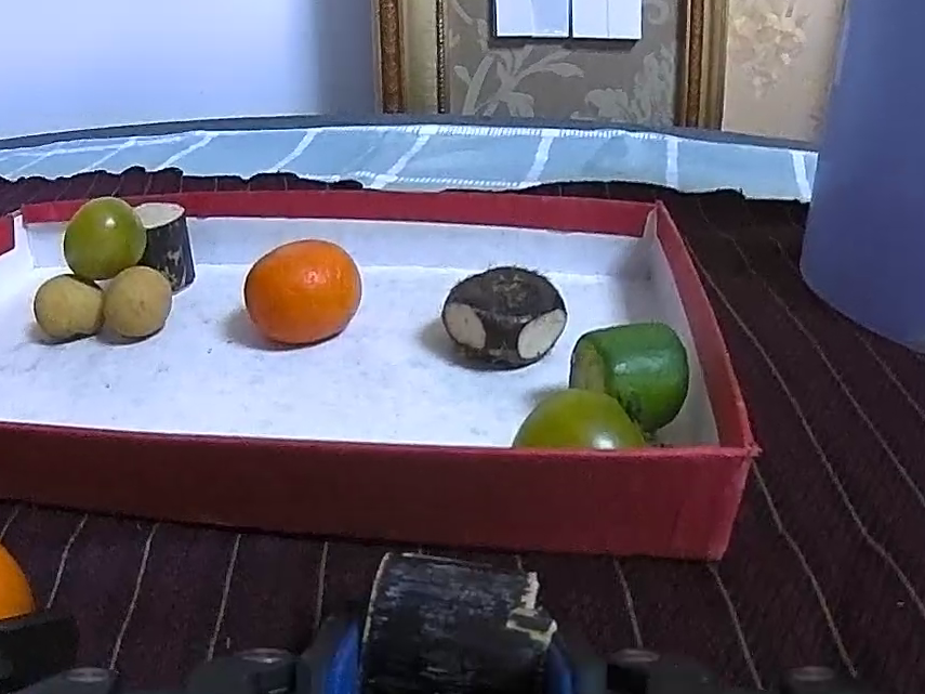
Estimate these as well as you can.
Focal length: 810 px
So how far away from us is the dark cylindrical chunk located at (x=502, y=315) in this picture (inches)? 10.2
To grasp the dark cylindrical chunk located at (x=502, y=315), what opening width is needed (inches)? 1.5
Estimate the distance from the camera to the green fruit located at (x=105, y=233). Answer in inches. 11.3
